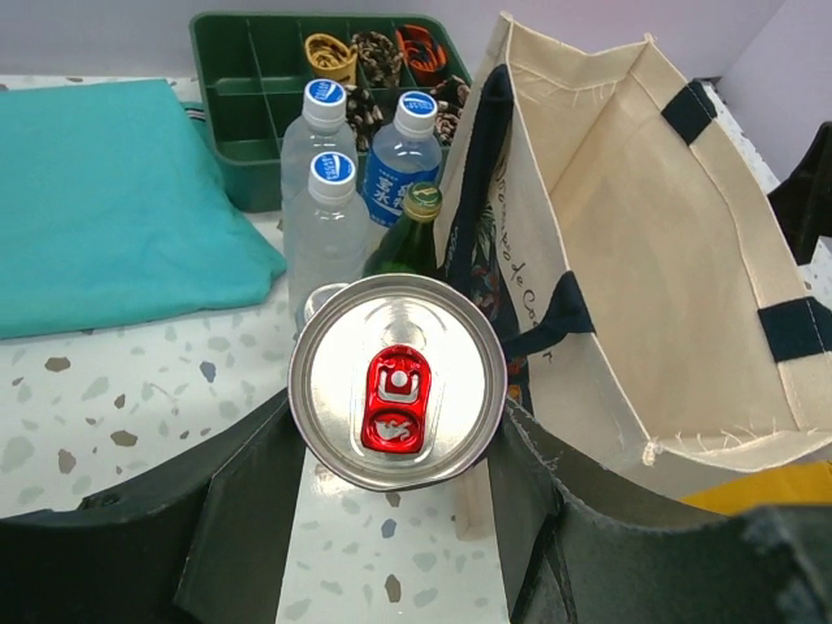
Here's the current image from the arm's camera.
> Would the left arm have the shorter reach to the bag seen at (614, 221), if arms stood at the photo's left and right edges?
no
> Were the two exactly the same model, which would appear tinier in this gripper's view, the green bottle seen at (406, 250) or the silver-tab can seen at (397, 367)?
the green bottle
